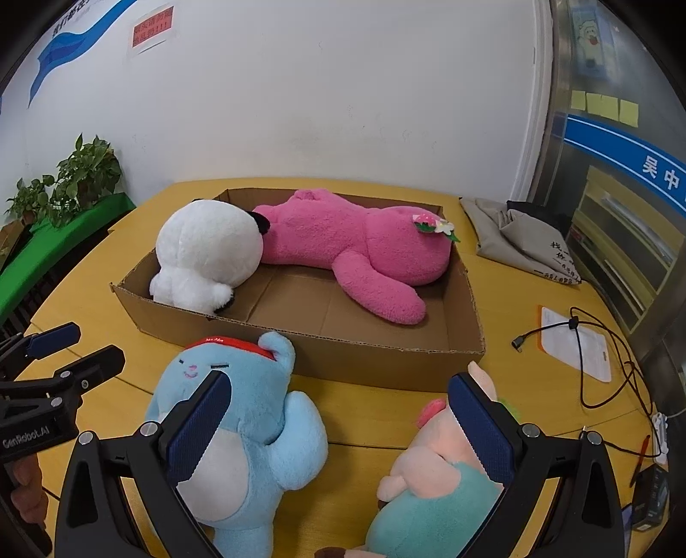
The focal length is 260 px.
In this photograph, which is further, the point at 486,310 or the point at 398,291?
the point at 486,310

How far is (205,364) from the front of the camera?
176 mm

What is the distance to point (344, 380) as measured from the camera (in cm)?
27.1

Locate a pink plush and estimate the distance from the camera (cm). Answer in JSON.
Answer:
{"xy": [356, 244], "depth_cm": 35.4}

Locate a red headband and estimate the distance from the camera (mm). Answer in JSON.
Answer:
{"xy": [237, 344], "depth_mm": 207}

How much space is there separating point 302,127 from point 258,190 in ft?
1.27

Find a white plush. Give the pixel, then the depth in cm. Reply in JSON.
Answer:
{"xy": [205, 253], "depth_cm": 28.2}

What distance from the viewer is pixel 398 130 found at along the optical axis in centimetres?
68.0

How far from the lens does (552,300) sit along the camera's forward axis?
1.323ft

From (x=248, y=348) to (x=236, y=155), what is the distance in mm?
830

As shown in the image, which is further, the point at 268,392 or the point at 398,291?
the point at 398,291

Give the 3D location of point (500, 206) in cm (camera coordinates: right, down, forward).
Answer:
(48.9, -26.7, 65.6)

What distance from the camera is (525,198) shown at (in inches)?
28.55

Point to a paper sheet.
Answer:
(574, 343)

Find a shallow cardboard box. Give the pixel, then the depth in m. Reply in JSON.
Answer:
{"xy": [377, 356], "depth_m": 0.230}

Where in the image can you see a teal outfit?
(436, 520)

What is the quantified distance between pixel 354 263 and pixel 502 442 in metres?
0.30

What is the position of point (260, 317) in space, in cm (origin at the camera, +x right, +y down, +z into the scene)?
(-10.3, 2.9, 33.6)

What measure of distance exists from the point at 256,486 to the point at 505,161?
1.00 metres

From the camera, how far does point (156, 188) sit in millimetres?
869

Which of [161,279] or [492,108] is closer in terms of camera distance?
[161,279]

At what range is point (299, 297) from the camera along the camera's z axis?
36.7 centimetres

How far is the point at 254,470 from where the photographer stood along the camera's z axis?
5.57 inches
